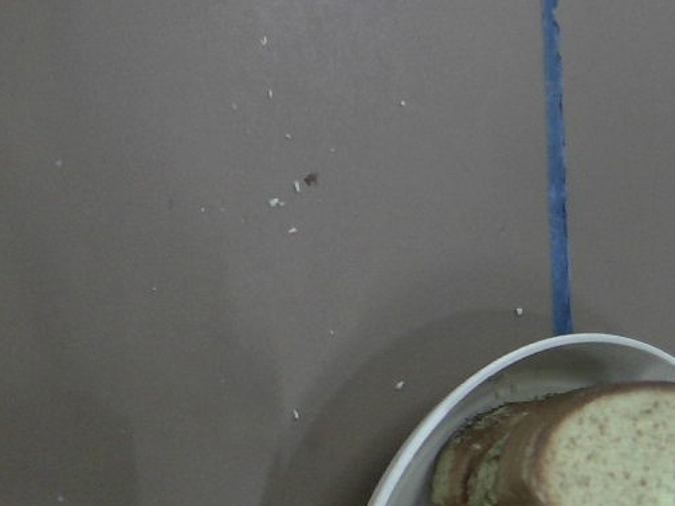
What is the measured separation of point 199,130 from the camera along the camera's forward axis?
0.201m

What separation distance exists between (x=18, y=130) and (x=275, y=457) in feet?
0.413

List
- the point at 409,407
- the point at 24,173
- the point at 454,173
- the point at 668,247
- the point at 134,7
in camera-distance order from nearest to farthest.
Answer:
the point at 24,173
the point at 134,7
the point at 409,407
the point at 454,173
the point at 668,247

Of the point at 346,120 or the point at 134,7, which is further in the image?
the point at 346,120

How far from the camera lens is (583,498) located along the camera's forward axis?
0.555ft

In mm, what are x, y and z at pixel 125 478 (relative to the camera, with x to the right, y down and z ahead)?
(-61, 65, 177)

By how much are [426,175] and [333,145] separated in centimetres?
3.9

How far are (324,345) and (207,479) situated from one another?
56mm

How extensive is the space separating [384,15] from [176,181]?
0.345ft

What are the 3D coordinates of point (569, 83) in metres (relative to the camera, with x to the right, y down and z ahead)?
(0.100, -0.073, 0.274)

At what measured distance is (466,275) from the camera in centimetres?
23.8

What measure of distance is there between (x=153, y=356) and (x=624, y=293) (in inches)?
7.75

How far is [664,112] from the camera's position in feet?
0.977

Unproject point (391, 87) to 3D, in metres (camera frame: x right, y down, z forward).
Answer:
(0.020, -0.062, 0.235)

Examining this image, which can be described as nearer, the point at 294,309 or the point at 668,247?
the point at 294,309

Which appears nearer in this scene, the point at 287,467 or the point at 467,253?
the point at 287,467

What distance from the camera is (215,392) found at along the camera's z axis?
7.54 inches

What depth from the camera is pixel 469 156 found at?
0.808 ft

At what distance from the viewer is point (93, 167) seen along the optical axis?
0.608 feet

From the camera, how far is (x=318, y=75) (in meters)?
0.223

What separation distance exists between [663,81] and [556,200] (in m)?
0.094

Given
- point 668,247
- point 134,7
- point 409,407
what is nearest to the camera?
point 134,7

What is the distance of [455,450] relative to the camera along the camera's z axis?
0.201 m
